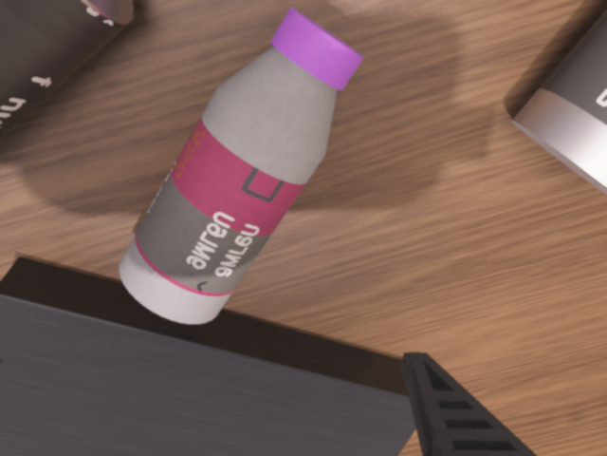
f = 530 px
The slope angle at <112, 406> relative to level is 0°.
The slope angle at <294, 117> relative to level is 24°.
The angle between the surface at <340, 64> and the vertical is 64°.
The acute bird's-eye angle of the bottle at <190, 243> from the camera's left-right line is 57°.
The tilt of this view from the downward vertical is 28°.
